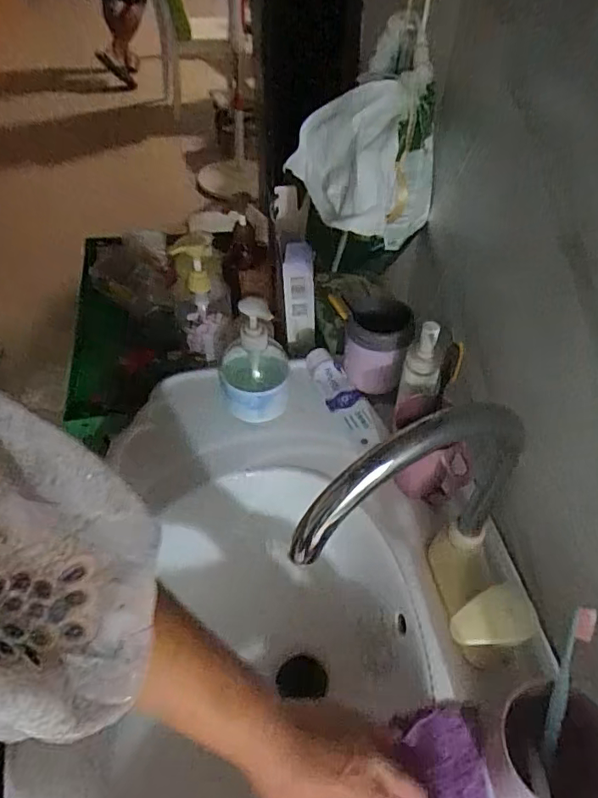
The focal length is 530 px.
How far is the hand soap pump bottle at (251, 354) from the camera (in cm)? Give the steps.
Edges: (259, 298), (249, 423)
Real span ≈ 15.6 cm
Apparent span = √((259 - 249)² + (423 - 298)²) = 125 px
Depth = focal length · real span / apparent span = 530 · 15.6 / 125 = 66.1 cm
